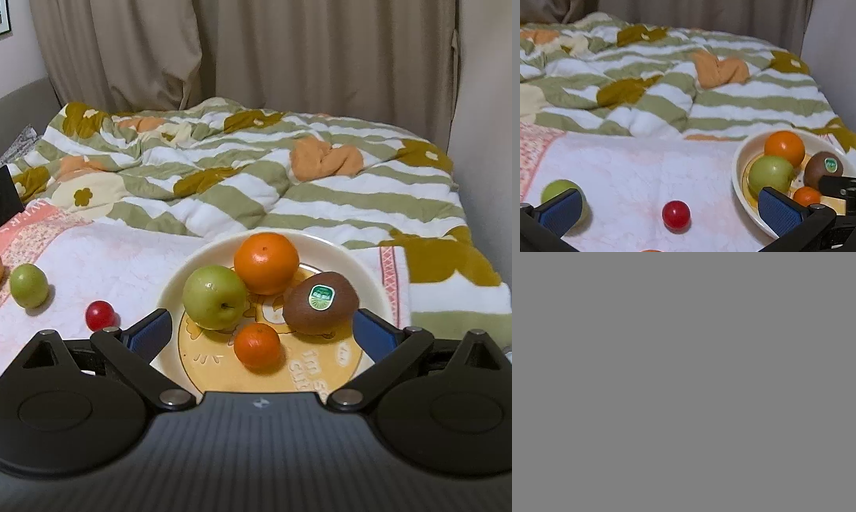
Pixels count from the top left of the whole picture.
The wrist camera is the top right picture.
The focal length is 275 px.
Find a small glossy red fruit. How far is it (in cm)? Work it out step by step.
Position in the image: (675, 215)
Endpoints: (661, 218), (691, 215)
Size in pixels = sqrt((691 - 661)^2 + (218 - 215)^2) = 30 px
Real size ≈ 3.2 cm
Distance from the camera = focal length * real size / size in pixels = 275 * 3.2 / 30 = 29.3 cm
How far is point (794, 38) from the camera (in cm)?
130.1
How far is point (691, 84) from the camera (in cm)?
82.5
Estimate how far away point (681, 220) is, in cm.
28.3
